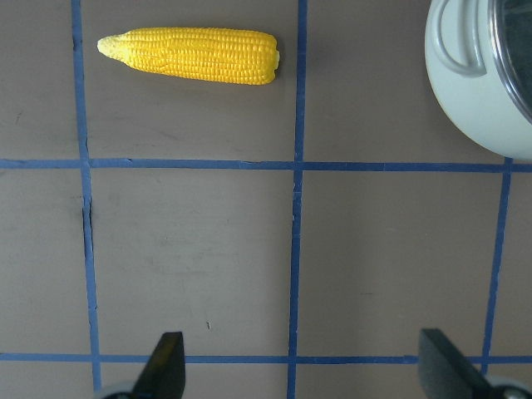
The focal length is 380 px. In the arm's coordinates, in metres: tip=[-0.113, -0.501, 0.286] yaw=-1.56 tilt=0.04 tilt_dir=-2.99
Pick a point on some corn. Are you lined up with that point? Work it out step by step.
Corn: pixel (190, 55)
Going straight down, the gripper lands at: (277, 215)
Error right in the picture ≈ -0.085 m
Error up in the picture ≈ 0.167 m
Picture right, in the arm's axes = (cos(yaw), sin(yaw)) = (cos(-1.56), sin(-1.56)) = (0.011, -1.000)
Picture up, in the arm's axes = (-sin(yaw), cos(yaw)) = (1.000, 0.011)
Move = error right * picture right + error up * picture up = -0.085 * (0.011, -1.000) + 0.167 * (1.000, 0.011) = (0.166, 0.087) m
New position = tip + move = (-0.113, -0.501) + (0.166, 0.087) = (0.053, -0.414) m
Distance to move = sqrt(0.166^2 + 0.087^2) = 0.187 m
Lined up (within 0.02 m)? 0.187 >= 0.02, so no
